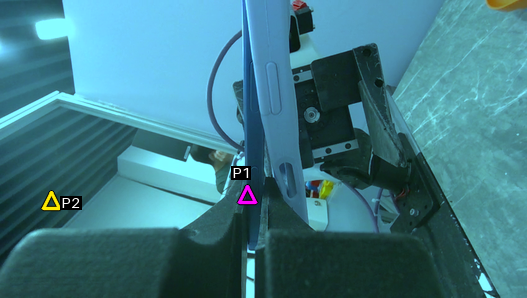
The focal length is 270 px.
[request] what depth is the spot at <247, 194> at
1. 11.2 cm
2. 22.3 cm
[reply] 1
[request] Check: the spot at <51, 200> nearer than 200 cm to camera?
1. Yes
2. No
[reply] 2
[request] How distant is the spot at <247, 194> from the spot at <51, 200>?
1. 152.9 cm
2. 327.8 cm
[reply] 2
